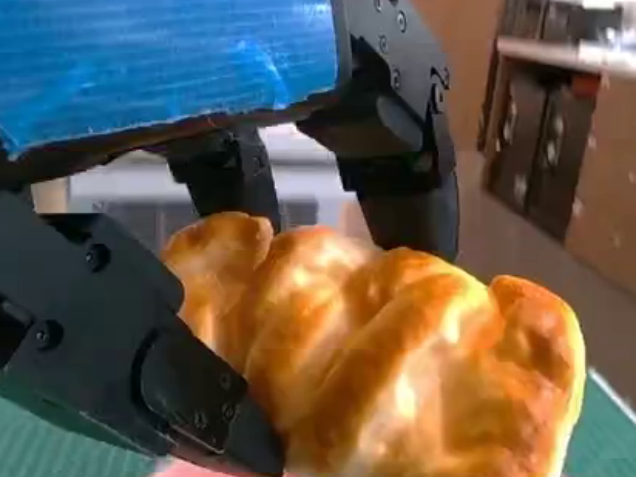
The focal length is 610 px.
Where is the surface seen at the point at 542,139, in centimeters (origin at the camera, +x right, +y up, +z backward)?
(103.8, 45.7, -274.0)

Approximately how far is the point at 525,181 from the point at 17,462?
2.80m

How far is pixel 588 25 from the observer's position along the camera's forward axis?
267.7 centimetres

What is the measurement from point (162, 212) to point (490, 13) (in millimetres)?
2659

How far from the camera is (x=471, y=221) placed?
2867 mm

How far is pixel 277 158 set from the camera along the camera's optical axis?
1162mm

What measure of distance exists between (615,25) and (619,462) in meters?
2.62

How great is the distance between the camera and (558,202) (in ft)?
8.63

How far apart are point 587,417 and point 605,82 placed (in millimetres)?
2159

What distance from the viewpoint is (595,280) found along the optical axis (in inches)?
92.00

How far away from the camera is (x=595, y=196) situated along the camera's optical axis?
2.35 meters

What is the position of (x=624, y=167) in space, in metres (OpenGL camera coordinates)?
(1.133, 0.262, -2.181)

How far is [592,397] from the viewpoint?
0.48 metres

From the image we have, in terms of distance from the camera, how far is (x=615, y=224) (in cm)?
224.0

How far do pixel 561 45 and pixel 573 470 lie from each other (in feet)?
9.31

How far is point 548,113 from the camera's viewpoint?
2.70 m

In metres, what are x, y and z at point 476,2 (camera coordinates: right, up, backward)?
(0.867, 1.294, -3.217)
